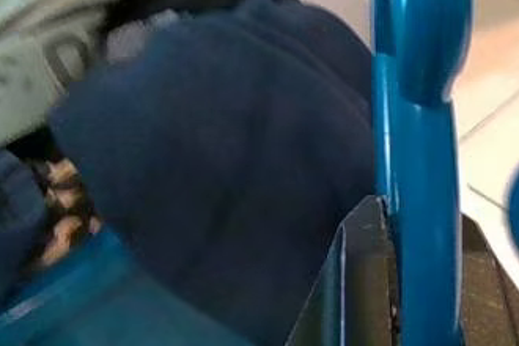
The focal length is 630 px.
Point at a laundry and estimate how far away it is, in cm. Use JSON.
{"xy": [225, 170], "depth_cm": 21.6}
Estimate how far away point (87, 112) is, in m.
0.21
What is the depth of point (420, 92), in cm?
6.8
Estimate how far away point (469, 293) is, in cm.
7.6
